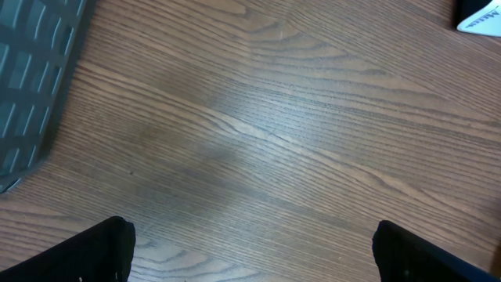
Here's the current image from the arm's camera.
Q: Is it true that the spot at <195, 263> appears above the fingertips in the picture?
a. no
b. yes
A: a.
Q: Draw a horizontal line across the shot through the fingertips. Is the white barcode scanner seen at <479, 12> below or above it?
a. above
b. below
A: a.
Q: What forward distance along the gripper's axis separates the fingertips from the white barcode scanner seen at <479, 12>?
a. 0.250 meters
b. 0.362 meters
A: a.
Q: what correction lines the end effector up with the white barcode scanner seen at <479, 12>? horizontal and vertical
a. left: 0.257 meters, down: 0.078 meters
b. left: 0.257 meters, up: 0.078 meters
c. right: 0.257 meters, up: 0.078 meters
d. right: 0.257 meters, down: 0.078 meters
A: c.
